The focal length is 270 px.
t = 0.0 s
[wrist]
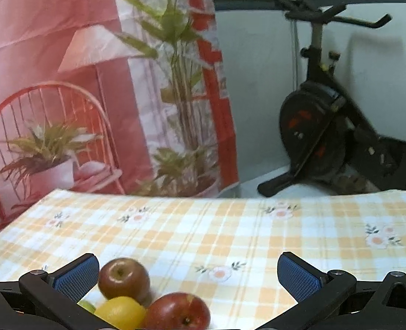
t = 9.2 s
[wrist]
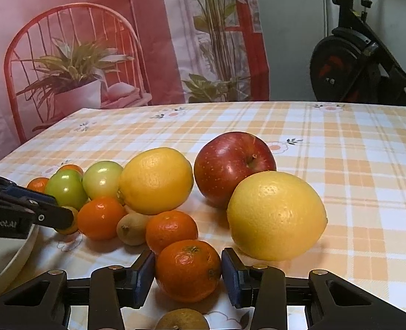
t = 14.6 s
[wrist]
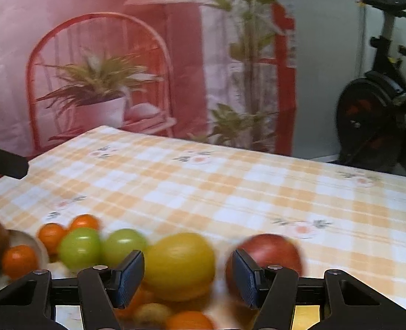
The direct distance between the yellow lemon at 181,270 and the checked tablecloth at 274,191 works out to 20.8 cm.
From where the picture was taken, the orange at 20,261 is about 20.9 cm away.
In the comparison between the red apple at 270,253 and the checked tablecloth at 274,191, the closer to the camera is the red apple.
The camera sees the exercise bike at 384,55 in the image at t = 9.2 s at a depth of 90.6 cm.
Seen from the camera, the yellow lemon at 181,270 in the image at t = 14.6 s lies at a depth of 19.0 cm.
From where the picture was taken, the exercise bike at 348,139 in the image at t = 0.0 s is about 113.8 cm away.
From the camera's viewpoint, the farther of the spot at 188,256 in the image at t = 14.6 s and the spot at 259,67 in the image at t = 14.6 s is the spot at 259,67 in the image at t = 14.6 s.
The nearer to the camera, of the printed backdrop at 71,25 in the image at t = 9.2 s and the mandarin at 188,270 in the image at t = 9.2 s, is the mandarin.
